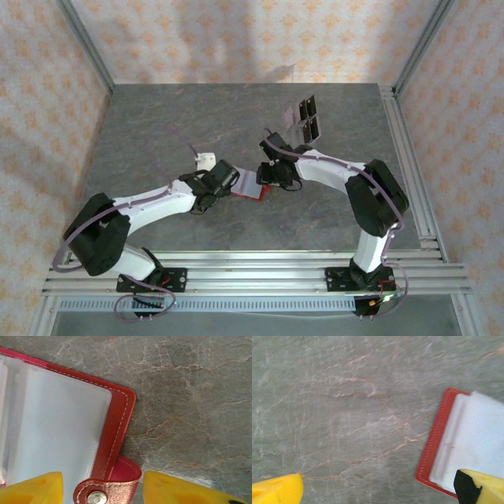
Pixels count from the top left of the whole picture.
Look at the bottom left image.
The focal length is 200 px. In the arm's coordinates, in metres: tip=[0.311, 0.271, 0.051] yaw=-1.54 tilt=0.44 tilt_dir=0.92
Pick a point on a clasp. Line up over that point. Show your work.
Clasp: pixel (99, 499)
Going straight down, the gripper lands at: (104, 477)
Offset right in the image ≈ -0.002 m
Offset up in the image ≈ -0.011 m
Image right, in the arm's axes = (cos(yaw), sin(yaw)) = (cos(-1.54), sin(-1.54)) = (0.031, -1.000)
Image up, in the arm's axes = (-sin(yaw), cos(yaw)) = (1.000, 0.031)
Move = offset right * image right + offset up * image up = -0.002 * (0.031, -1.000) + (-0.011) * (1.000, 0.031) = (-0.011, 0.002) m
Target = tip + move = (0.311, 0.271) + (-0.011, 0.002) = (0.300, 0.273) m
Length of the move = sqrt((-0.011)^2 + 0.002^2) = 0.011 m
Lined up to begin with (within 0.02 m)? 0.011 < 0.02, so yes
